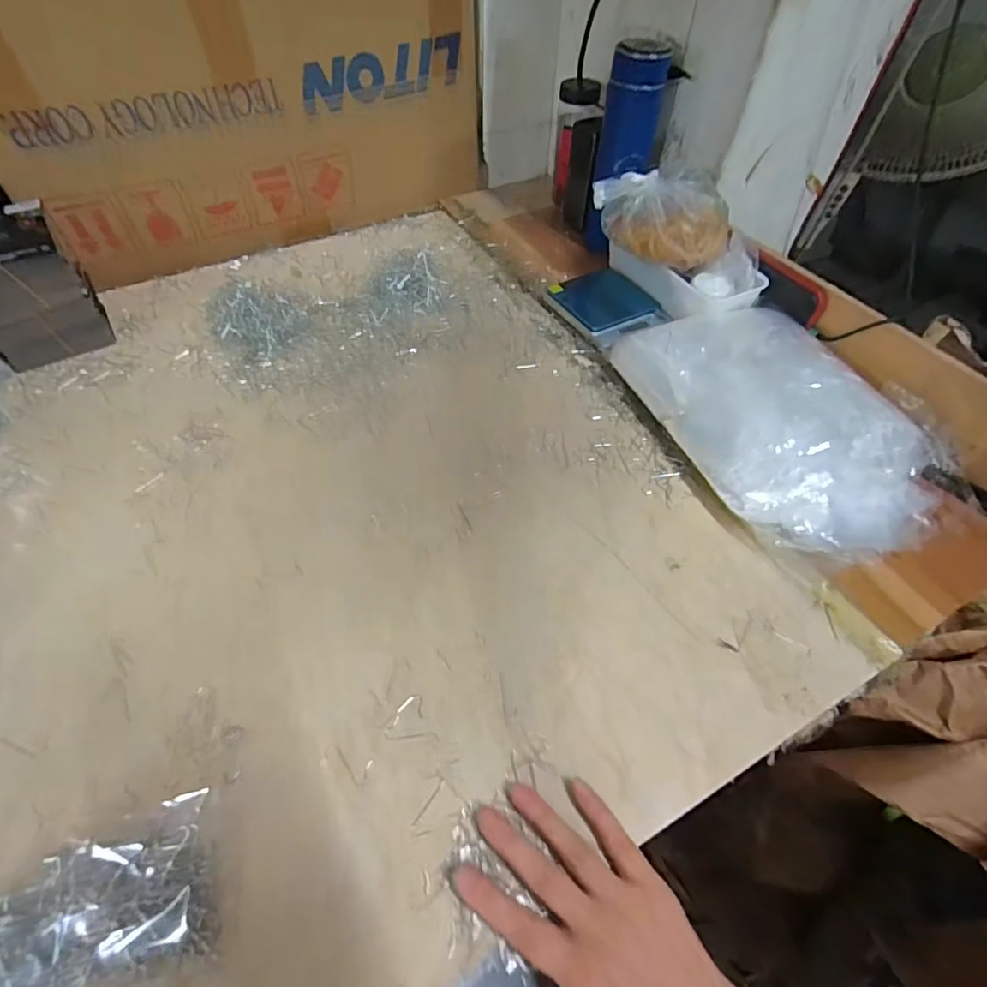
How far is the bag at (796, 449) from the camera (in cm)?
51.9
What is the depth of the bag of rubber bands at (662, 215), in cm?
60.8
